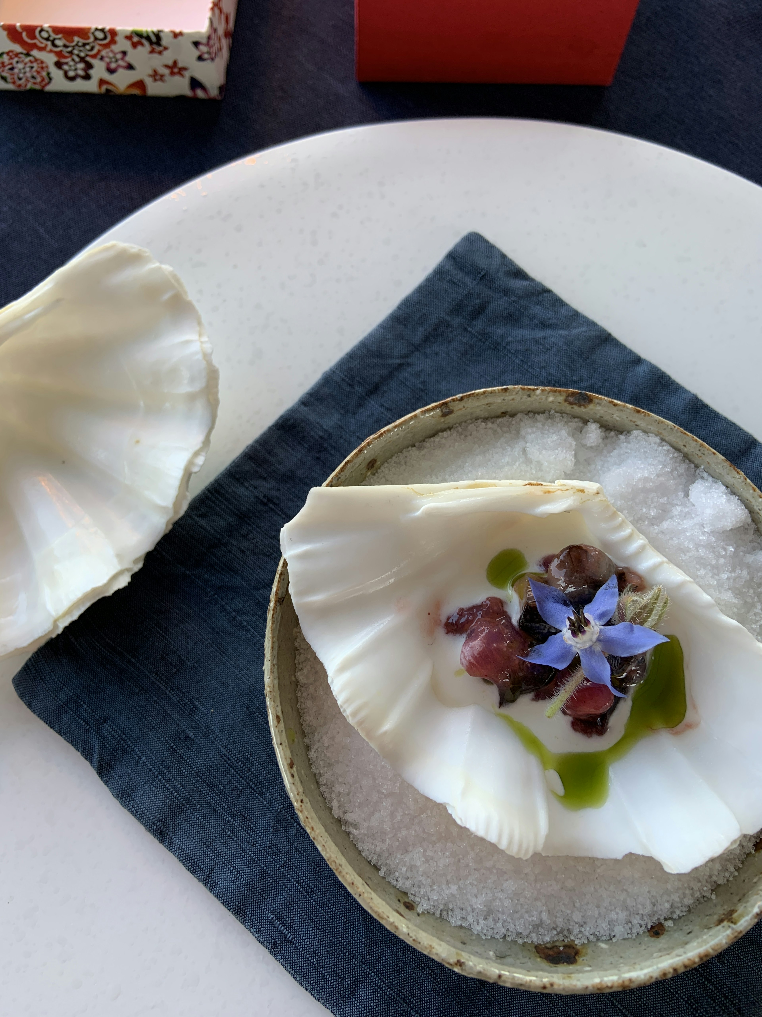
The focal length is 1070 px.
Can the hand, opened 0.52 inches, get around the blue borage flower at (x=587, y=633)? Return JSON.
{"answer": false}
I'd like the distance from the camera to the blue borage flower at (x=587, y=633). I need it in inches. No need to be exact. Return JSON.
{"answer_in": 8}
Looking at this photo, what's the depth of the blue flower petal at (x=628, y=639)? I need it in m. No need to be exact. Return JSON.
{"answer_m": 0.21}
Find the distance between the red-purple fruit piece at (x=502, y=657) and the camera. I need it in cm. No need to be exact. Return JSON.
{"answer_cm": 22}
